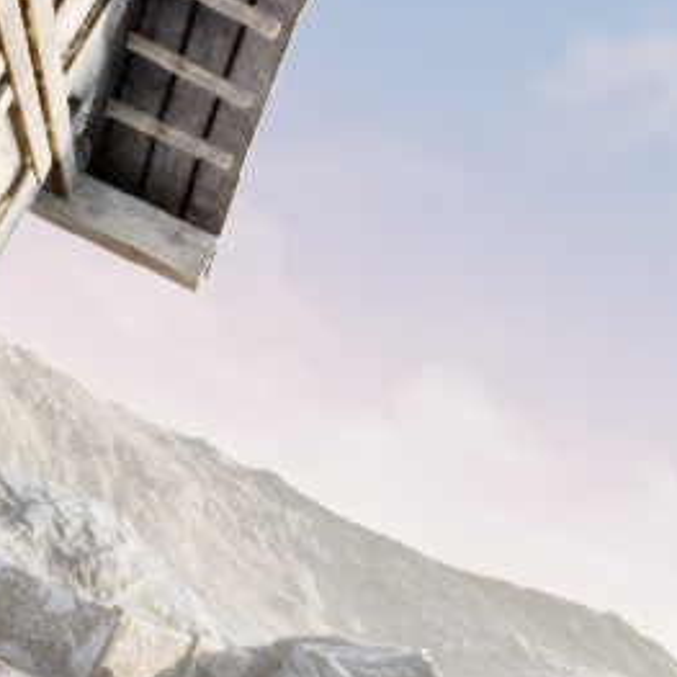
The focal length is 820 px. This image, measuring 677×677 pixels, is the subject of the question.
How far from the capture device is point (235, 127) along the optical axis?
13.6 feet

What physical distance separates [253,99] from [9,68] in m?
1.49

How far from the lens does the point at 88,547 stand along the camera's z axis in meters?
39.0

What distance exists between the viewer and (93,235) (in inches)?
167

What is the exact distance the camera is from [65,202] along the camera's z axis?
4.14 meters

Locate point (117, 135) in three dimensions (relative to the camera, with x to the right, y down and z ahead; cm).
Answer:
(-118, -106, 421)

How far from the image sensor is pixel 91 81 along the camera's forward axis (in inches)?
153

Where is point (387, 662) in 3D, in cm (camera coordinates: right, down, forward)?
(222, 1659, 4218)

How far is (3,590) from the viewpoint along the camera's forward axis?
29.1 m

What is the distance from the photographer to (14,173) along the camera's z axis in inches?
138

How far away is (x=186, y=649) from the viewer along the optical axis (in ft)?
113

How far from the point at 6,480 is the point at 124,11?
4123 cm

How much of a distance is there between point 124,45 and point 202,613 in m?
44.8

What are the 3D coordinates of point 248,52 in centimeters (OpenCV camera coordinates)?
(-46, -138, 399)

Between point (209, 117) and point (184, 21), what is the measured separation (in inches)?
18.1

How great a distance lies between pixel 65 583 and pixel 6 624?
21.8 feet

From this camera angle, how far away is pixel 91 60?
12.3 feet
